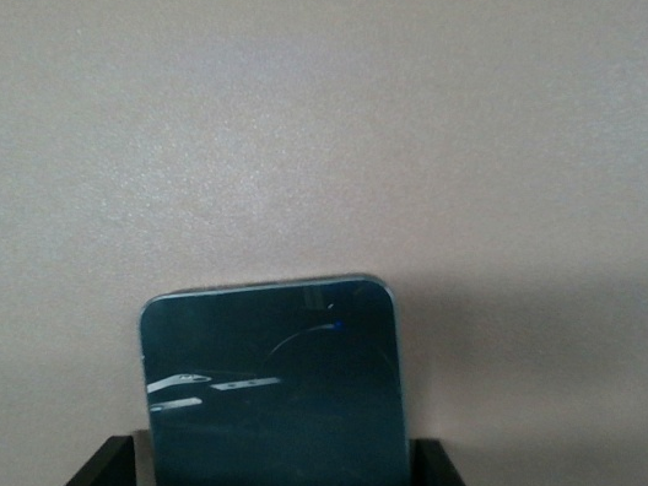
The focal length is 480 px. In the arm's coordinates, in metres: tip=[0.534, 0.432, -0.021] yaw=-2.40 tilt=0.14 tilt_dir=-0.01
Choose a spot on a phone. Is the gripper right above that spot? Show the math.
Phone: pixel (279, 417)
Going straight down, the gripper lands at: (278, 450)
Error right in the image ≈ 0.005 m
Error up in the image ≈ 0.021 m
Image right, in the arm's axes = (cos(yaw), sin(yaw)) = (cos(-2.40), sin(-2.40)) = (-0.737, -0.675)
Image up, in the arm's axes = (-sin(yaw), cos(yaw)) = (0.675, -0.737)
Move = error right * image right + error up * image up = 0.005 * (-0.737, -0.675) + 0.021 * (0.675, -0.737) = (0.010, -0.019) m
New position = tip + move = (0.534, 0.432) + (0.010, -0.019) = (0.544, 0.413) m
Distance to move = sqrt(0.010^2 + (-0.019)^2) = 0.021 m
Lined up (within 0.02 m)? 0.021 >= 0.02, so no
